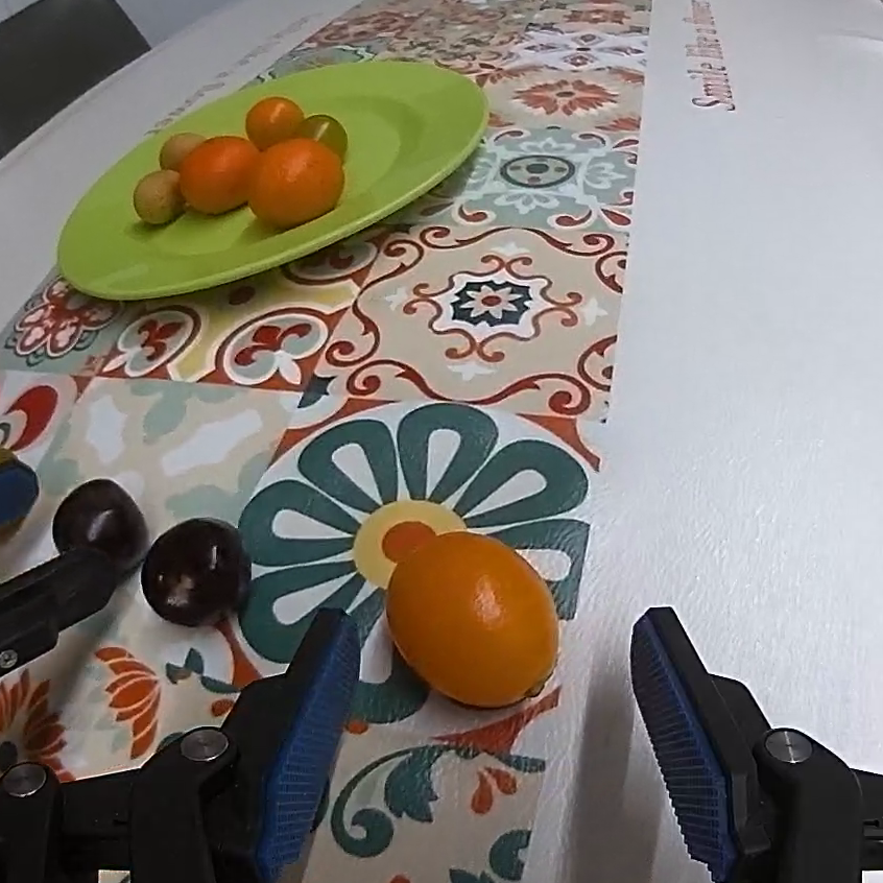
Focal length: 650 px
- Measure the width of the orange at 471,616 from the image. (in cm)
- around 3.8 centimeters
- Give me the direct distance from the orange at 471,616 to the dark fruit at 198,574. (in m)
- around 0.066 meters
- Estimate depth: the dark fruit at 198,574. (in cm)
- around 13.5 centimeters
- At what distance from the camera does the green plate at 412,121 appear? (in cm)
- around 28.5 centimeters
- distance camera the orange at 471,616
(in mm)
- around 118 millimeters
